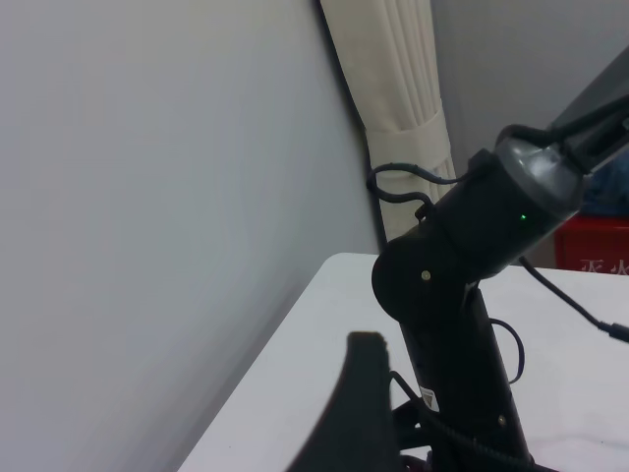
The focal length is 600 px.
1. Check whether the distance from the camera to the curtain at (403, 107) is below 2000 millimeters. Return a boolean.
true
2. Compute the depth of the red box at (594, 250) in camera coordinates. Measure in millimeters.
1382 millimeters
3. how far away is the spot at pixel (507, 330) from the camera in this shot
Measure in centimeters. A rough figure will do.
77 centimeters
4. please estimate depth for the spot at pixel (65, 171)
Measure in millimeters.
657 millimeters
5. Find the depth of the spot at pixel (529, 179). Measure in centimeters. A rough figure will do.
33 centimeters
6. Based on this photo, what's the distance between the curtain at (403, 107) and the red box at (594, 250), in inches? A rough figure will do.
21 inches
